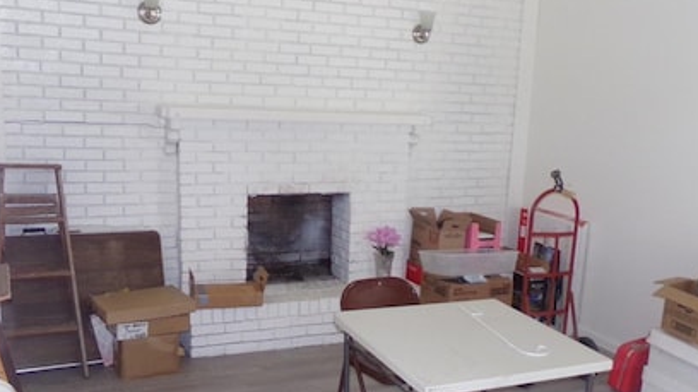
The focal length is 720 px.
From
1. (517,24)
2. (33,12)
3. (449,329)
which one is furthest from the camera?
(517,24)

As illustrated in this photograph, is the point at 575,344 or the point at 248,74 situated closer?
the point at 575,344

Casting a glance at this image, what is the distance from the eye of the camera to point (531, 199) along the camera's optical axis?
585cm

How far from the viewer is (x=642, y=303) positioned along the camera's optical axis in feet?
15.6

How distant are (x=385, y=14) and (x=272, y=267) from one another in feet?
6.82

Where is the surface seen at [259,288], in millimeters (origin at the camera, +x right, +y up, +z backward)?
(-605, -629, -4926)

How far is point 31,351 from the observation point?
456cm

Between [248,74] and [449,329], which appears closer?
[449,329]

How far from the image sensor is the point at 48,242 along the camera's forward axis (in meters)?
4.60

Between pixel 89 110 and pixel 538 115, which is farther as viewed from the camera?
pixel 538 115

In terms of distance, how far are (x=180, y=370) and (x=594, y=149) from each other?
3235 mm

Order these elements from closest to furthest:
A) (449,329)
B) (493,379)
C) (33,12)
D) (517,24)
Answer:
(493,379)
(449,329)
(33,12)
(517,24)

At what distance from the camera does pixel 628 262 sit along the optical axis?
485cm

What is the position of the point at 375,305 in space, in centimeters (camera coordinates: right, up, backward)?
(14, -58, -381)

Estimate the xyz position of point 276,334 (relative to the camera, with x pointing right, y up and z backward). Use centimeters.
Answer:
(-50, -97, -505)

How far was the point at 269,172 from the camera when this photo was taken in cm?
503

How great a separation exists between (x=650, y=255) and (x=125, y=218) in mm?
3498

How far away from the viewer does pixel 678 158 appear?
14.6 ft

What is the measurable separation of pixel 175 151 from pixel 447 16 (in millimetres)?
2293

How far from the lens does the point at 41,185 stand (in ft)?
15.2

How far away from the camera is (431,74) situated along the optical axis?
5.55 metres

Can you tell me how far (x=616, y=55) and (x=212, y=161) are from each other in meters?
2.86

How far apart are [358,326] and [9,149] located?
2.60m
